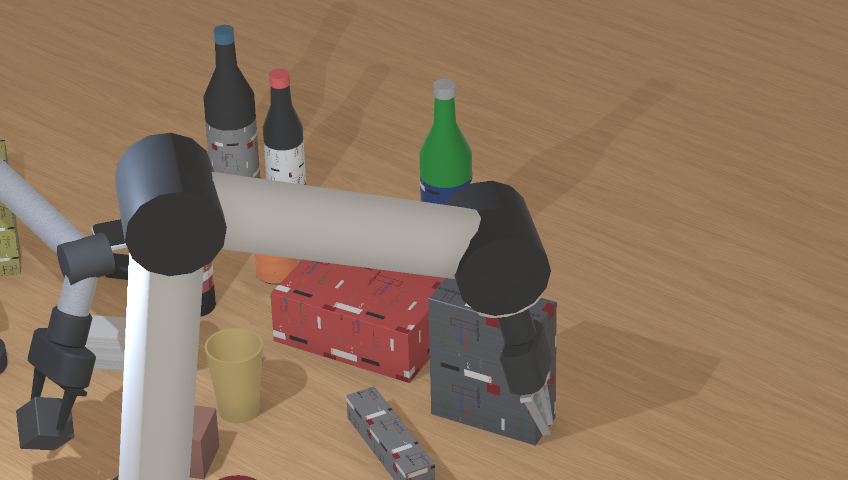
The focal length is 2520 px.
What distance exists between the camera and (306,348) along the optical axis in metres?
3.55

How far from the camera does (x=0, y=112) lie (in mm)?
4085

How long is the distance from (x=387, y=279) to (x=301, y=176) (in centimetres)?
33.3

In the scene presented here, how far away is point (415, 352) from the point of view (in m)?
3.48

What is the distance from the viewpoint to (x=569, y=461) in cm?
334.4

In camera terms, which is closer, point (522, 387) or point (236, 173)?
point (522, 387)

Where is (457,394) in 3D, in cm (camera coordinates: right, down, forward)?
(4.5, 20.8, 338.7)

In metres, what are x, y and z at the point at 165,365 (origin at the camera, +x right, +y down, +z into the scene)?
(-0.290, 0.141, 2.824)

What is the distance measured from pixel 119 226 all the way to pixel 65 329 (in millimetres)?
631

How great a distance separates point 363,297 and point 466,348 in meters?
0.23

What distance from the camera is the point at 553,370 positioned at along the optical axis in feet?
11.03

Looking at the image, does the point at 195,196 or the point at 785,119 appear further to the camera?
the point at 785,119

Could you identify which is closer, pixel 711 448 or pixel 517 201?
pixel 517 201

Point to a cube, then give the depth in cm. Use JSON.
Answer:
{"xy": [42, 424], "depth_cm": 319.8}

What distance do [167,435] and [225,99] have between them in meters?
0.94

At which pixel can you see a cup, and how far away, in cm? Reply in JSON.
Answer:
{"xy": [235, 372], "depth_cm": 336.1}

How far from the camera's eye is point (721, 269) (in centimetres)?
368.9

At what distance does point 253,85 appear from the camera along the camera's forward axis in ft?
13.57

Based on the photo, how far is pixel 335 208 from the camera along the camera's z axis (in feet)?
9.19
